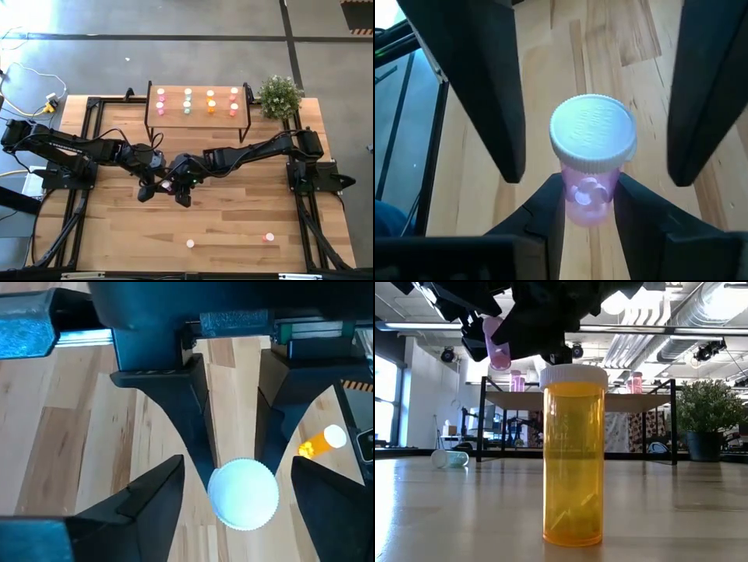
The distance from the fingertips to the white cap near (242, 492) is 1.6 centimeters.
